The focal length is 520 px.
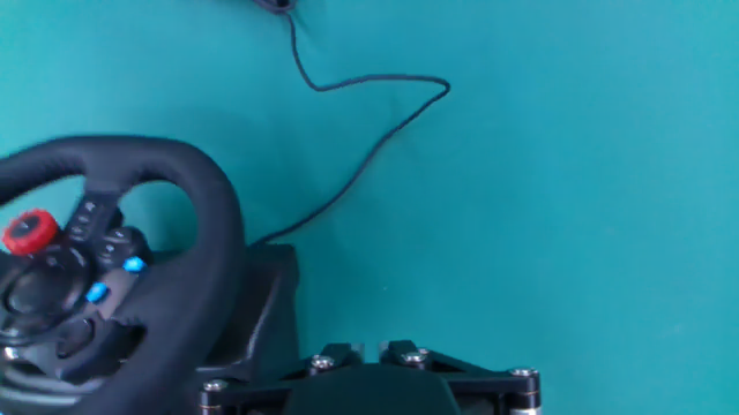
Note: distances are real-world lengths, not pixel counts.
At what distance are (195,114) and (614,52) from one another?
376mm

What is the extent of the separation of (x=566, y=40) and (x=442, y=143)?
13.1cm

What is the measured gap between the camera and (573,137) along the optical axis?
443 mm

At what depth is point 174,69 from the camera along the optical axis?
0.498 metres

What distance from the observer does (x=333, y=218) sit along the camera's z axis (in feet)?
1.589

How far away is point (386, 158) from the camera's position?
47.2cm

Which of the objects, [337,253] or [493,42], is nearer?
[493,42]

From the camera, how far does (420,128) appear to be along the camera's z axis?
18.29 inches

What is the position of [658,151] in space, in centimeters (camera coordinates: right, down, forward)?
(23.5, -5.2, 43.2)

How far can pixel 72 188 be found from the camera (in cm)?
52.0

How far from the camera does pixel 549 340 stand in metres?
0.461

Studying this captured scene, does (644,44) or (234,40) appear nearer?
(644,44)

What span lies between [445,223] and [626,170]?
157 millimetres

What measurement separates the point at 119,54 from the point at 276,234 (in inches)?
9.16

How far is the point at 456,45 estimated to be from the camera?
45.3cm

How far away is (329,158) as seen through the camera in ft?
1.577

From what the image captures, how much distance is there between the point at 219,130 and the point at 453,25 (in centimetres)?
23.4

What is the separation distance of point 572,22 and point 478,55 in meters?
0.079

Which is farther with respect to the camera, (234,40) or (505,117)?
(234,40)

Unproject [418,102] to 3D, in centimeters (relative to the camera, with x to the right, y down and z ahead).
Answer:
(3.9, -10.0, 46.3)

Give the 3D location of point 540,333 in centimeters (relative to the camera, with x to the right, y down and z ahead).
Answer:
(14.7, 10.5, 46.2)
